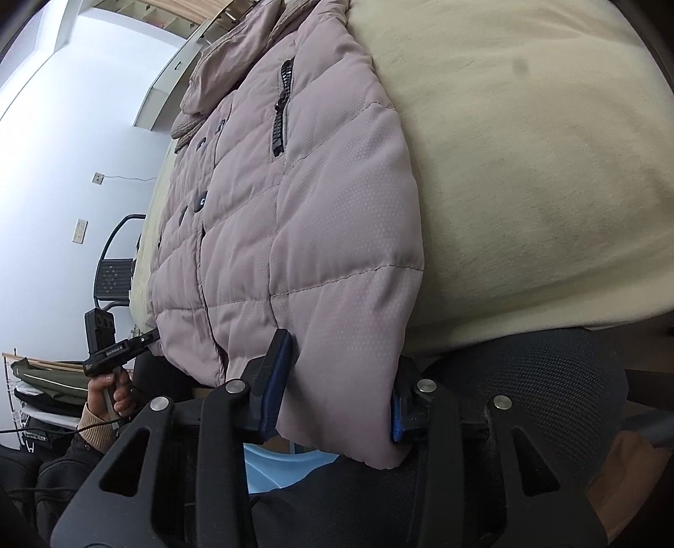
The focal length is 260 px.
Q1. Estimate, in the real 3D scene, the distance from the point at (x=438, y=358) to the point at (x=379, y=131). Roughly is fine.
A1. Somewhere around 12 cm.

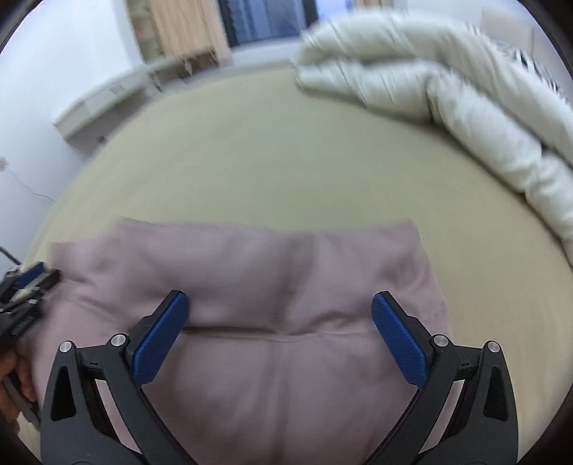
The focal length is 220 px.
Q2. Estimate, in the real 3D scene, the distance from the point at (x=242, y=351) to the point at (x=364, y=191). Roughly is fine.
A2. Somewhere around 22 cm.

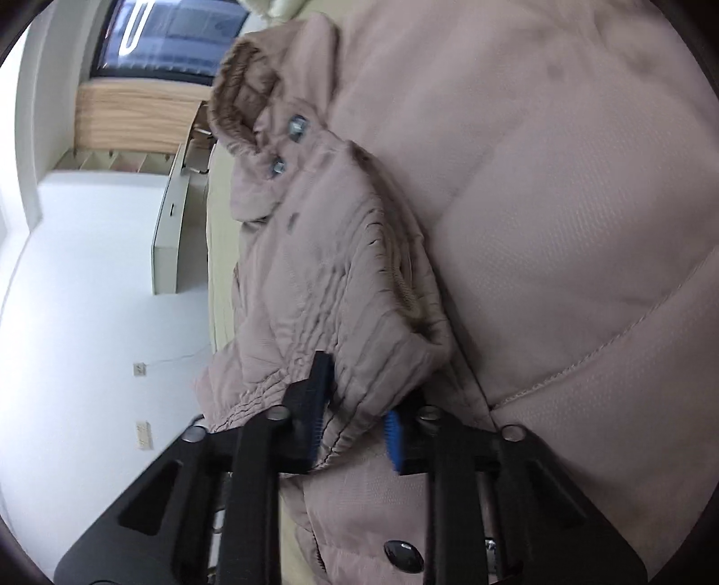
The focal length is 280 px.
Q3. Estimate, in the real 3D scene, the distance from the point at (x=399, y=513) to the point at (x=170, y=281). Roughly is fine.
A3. Somewhere around 221 cm.

